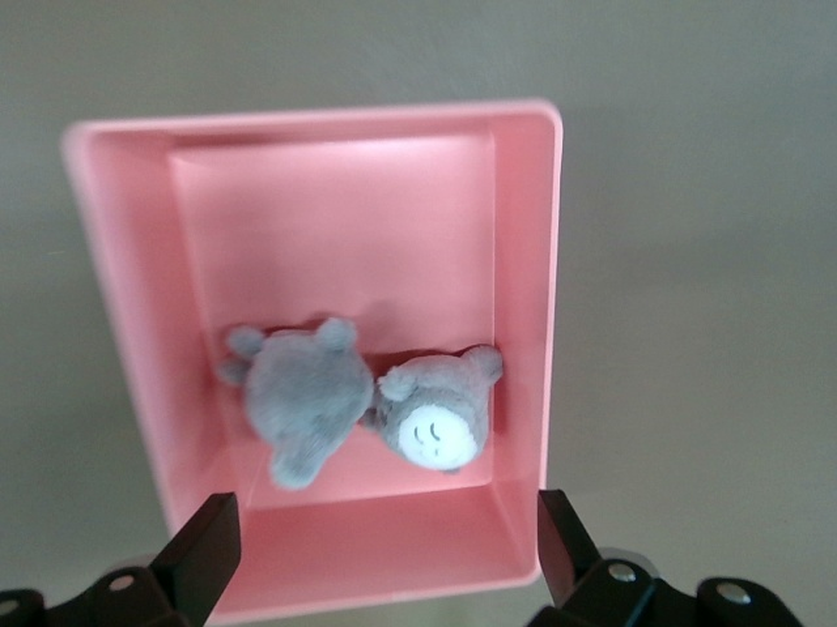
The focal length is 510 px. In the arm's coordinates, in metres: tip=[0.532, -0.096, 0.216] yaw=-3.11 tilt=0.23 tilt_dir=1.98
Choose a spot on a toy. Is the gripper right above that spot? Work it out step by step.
Toy: pixel (438, 418)
Where the gripper would land: (376, 298)
Gap right in the image: about 0.036 m
Gap up in the image: about -0.060 m
Image right, in the arm's axes = (cos(yaw), sin(yaw)) = (cos(-3.11), sin(-3.11)) = (-1.000, -0.032)
Image up, in the arm's axes = (-sin(yaw), cos(yaw)) = (0.032, -1.000)
Move = gap right * image right + gap up * image up = 0.036 * (-1.000, -0.032) + (-0.060) * (0.032, -1.000) = (-0.038, 0.059) m
Goal = tip + move = (0.532, -0.096) + (-0.038, 0.059) = (0.494, -0.037) m
Length of the move = sqrt((-0.038)^2 + 0.059^2) = 0.070 m
Lined up (within 0.02 m)? 0.070 >= 0.02, so no
